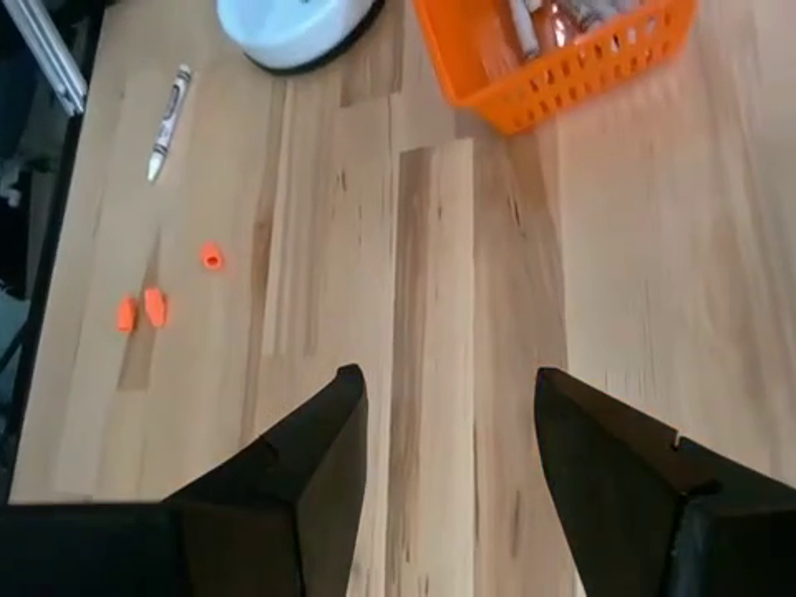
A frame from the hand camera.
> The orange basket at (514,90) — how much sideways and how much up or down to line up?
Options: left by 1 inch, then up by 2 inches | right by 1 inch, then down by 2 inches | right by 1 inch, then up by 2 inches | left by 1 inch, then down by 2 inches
right by 1 inch, then up by 2 inches
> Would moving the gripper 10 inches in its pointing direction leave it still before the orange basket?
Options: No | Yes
No
